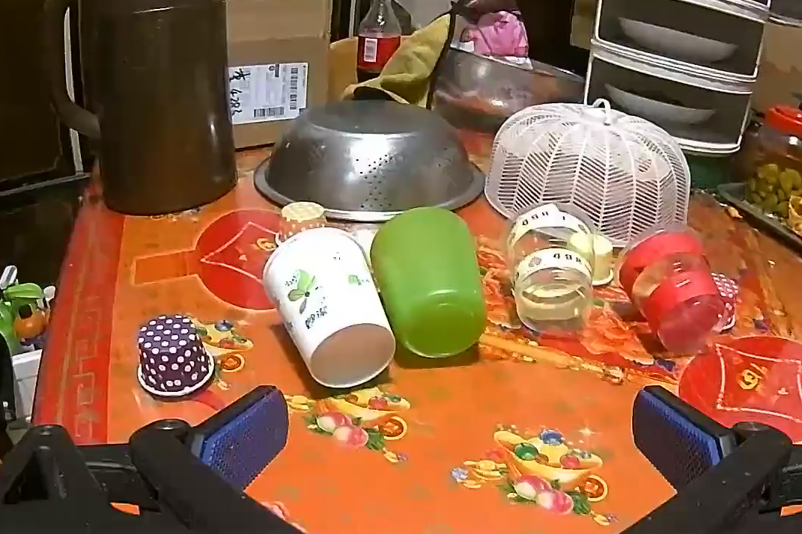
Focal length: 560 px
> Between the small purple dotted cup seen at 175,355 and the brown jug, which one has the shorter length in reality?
the small purple dotted cup
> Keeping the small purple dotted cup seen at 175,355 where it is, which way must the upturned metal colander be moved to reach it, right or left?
left
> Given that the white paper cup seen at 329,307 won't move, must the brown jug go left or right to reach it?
right
